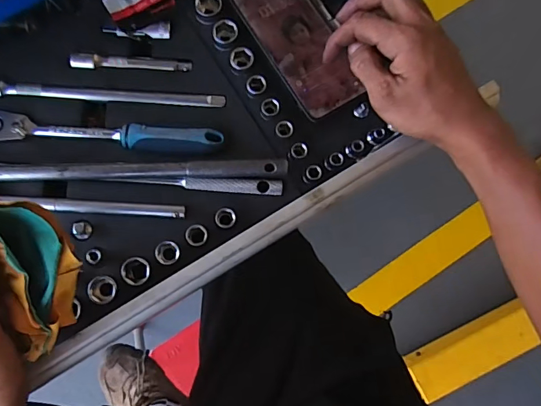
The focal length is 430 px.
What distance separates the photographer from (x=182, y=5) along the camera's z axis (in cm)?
45.6

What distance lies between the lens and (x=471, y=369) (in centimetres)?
114.9

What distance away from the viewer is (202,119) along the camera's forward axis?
17.06 inches

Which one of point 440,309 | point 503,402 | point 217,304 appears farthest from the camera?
point 440,309

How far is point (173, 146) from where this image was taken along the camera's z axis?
1.357 ft

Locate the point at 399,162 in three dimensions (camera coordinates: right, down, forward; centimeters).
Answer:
(11.9, -3.8, 42.8)

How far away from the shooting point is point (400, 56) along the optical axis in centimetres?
37.5

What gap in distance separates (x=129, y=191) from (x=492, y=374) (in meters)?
1.084

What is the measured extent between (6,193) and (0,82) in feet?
0.393

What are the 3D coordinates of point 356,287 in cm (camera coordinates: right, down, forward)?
(24.8, 25.4, 131.1)

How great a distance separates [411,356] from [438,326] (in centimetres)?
10.8

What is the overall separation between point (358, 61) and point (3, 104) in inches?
13.66

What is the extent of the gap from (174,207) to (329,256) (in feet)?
3.038

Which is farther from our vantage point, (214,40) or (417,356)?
(417,356)

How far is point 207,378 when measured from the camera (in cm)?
44.5

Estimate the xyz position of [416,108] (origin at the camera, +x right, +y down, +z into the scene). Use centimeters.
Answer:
(12.0, -7.9, 38.1)

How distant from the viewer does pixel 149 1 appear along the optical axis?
0.453 meters

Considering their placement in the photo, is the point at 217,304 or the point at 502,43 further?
the point at 502,43

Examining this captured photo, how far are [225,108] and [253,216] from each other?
117mm

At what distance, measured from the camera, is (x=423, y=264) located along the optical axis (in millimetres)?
1237

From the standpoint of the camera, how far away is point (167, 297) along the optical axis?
1.203 feet

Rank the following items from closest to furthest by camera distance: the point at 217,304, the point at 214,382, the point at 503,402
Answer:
the point at 214,382 < the point at 217,304 < the point at 503,402

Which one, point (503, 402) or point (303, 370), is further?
point (503, 402)
